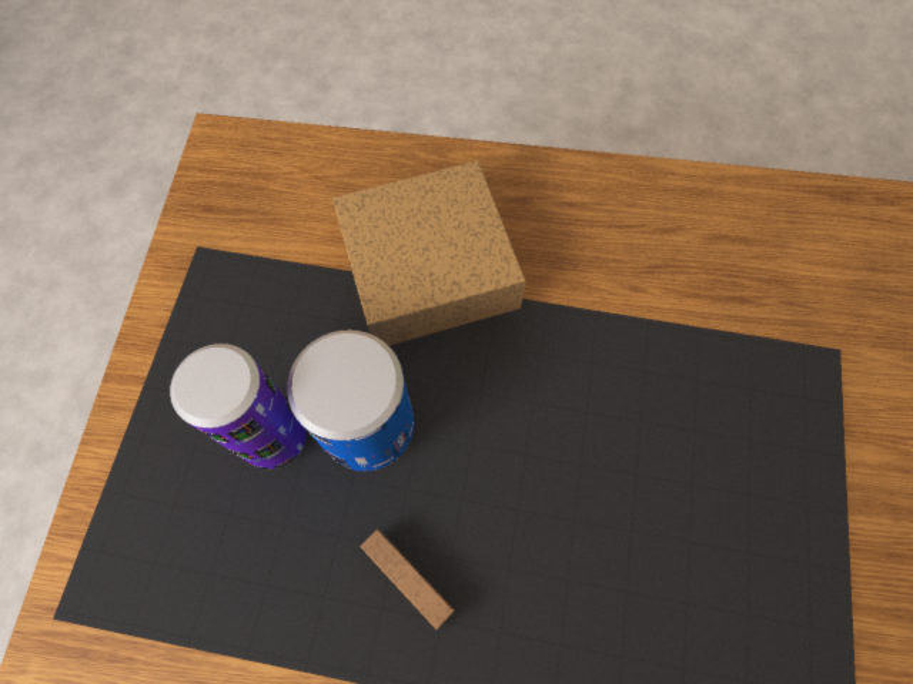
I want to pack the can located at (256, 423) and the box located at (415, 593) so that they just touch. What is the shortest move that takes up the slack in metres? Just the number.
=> 0.088
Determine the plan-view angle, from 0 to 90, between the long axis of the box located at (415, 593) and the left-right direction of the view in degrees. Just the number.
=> 45
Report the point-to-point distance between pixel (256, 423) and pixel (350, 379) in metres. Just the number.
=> 0.064
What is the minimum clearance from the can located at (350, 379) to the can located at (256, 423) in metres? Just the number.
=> 0.011
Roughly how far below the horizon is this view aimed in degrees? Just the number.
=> 68
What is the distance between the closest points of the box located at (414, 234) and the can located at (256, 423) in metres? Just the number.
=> 0.080
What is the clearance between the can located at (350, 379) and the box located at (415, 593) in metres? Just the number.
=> 0.046
